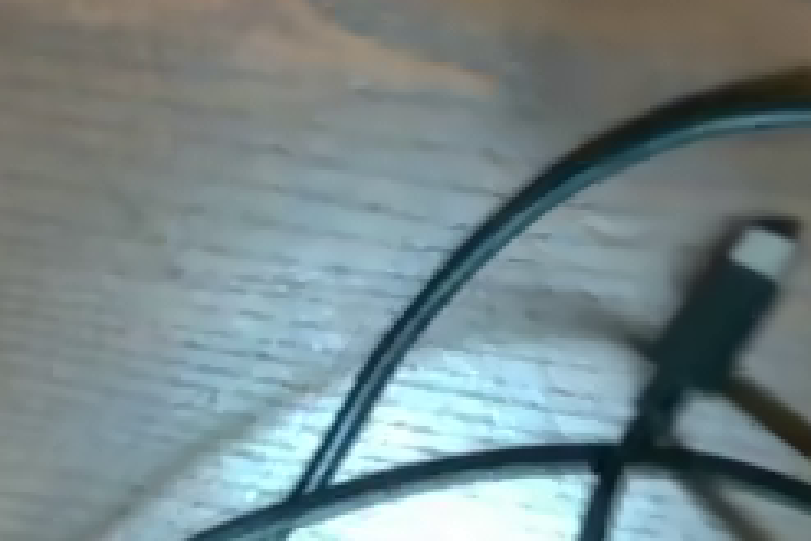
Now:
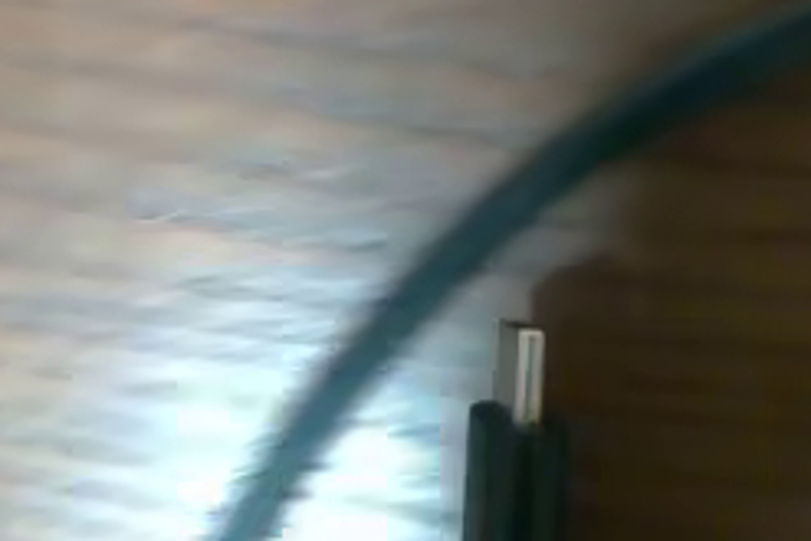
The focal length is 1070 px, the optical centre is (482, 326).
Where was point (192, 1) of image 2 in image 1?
[331, 121]
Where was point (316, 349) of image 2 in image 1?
[399, 305]
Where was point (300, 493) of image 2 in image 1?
[391, 383]
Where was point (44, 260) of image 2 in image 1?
[247, 257]
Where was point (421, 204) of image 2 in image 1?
[456, 230]
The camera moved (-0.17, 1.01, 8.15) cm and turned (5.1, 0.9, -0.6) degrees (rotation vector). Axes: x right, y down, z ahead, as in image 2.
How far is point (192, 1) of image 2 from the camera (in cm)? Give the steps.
Same point in image 1: (331, 121)
Lens distortion: small
With the camera's turn undone = (331, 121) rotated by (-5.1, -0.9, 0.6) degrees = (318, 216)
Shift in y = 216 - 1 = 215 px
Pixels from centre = 216 - 326 = -110 px
Depth = (focal length * move down - pixels from centre * move ahead) / shift = (1070 * 1.01 - (-110) * 8.15) / 215 = (1080.7 - (-896.5)) / 215 = 1977.2 / 215 = 9.2 cm
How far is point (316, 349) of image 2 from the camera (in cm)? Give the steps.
Same point in image 1: (399, 305)
Lens distortion: small
With the camera's turn undone = (399, 305) rotated by (-5.1, -0.9, 0.6) degrees = (382, 399)
Shift in x = 382 - 316 = 66 px
Pixels from centre = 382 - 482 = -100 px
Depth = (focal length * move right - pixels from centre * move ahead) / shift = (1070 * (-0.17) - (-100) * 8.15) / 66 = (-181.9 - (-815)) / 66 = 633.1 / 66 = 9.6 cm
